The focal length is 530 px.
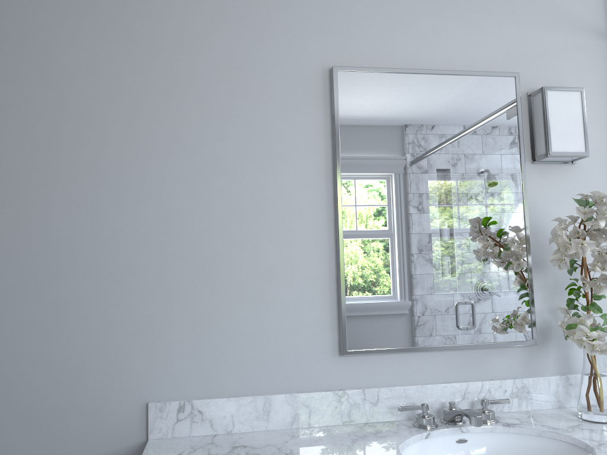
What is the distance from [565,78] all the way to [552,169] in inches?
13.9

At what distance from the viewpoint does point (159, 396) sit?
164 cm

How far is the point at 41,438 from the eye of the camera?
5.18 ft

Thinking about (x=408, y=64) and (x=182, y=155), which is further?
(x=408, y=64)

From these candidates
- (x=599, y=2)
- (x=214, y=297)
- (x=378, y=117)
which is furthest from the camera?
(x=599, y=2)

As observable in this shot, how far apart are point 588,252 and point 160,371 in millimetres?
1342

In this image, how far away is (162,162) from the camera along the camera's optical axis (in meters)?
1.71

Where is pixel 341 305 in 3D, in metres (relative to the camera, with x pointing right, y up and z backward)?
(0.12, -0.26, -1.73)

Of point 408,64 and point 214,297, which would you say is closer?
point 214,297

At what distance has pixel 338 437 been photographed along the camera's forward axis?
158 cm

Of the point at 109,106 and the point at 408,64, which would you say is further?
the point at 408,64

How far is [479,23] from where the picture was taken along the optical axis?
1.94 m

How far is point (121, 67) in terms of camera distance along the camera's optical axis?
1717 millimetres

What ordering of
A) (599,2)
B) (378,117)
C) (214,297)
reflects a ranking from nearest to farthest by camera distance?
(214,297)
(378,117)
(599,2)

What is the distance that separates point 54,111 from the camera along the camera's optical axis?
1671 millimetres

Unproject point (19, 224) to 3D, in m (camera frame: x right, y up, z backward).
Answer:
(-0.88, 0.01, -1.62)

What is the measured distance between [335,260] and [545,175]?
2.78 ft

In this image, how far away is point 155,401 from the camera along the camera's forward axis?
164 centimetres

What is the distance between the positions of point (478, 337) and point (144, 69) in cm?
144

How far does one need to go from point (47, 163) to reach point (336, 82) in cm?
97

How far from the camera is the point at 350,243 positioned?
5.76ft

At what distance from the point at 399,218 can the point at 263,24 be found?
2.67 feet

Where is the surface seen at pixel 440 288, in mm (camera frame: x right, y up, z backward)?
(468, -207, -1791)
